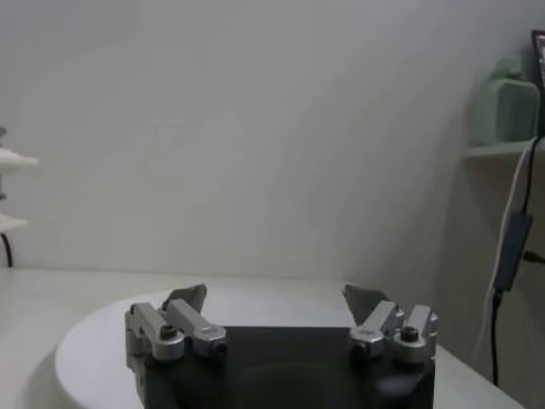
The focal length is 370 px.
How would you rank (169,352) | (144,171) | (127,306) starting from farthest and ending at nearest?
(144,171)
(127,306)
(169,352)

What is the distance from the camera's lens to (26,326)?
1.344 feet

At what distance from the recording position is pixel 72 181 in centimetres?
65.0

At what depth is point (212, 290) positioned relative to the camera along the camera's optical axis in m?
0.58

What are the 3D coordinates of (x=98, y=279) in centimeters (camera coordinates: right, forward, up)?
(-29.9, 61.7, -12.8)

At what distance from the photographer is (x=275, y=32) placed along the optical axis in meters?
0.68

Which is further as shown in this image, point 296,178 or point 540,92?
point 540,92

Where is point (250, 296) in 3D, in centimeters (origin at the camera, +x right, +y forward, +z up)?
(-3.4, 55.5, -13.8)

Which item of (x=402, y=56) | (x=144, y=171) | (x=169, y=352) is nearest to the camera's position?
(x=169, y=352)

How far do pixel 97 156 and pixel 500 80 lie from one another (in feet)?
2.59

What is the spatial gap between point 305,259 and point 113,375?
48.4 centimetres

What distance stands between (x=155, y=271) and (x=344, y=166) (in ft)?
1.36

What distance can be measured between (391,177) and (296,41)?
320mm

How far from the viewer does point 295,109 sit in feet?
2.31

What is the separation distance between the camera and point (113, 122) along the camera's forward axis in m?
0.65

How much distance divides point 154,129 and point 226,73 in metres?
0.17

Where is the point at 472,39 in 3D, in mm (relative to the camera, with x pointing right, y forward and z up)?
(403, 756, 332)

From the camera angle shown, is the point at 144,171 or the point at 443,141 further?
the point at 443,141

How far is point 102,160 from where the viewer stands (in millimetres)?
655

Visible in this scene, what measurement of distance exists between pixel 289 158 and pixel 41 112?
45.4 centimetres

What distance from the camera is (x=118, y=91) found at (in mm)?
650

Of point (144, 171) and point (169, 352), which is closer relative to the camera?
point (169, 352)

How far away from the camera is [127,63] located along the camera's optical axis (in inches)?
25.50
